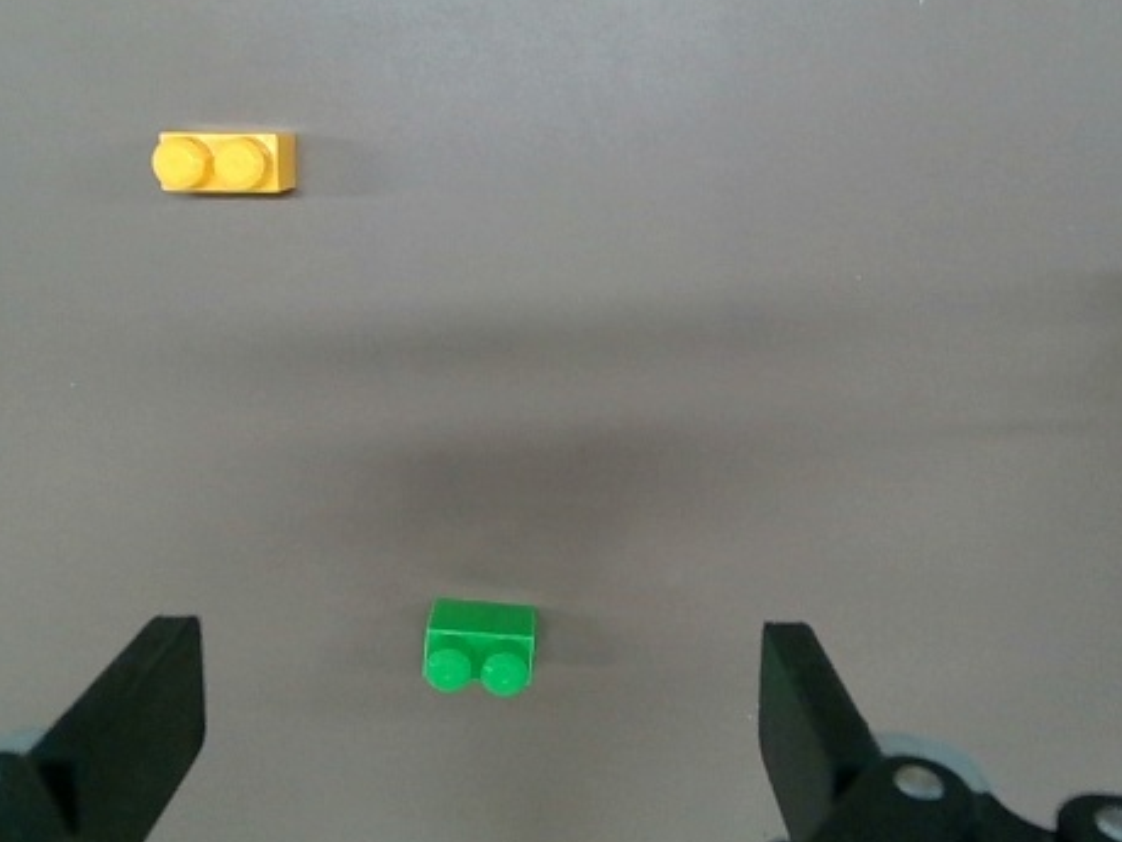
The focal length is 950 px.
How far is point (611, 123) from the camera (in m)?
0.537
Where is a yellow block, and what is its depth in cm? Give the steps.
Pixel: (193, 162)
Edge pixels: (152, 163), (293, 163)
Span in pixels = 293 − 152 = 141 px
Real span ≈ 7.2 cm
Distance from the camera = focal length × real span / span in pixels = 950 × 7.2 / 141 = 48.5 cm
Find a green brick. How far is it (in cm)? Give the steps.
Pixel: (481, 640)
Edge pixels: (424, 643), (531, 652)
Span in pixels = √((531 − 424)² + (652 − 643)²) = 107 px
Real span ≈ 6.2 cm
Distance from the camera = focal length × real span / span in pixels = 950 × 6.2 / 107 = 55.0 cm
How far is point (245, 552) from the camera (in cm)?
57.6
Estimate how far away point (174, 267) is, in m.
0.547
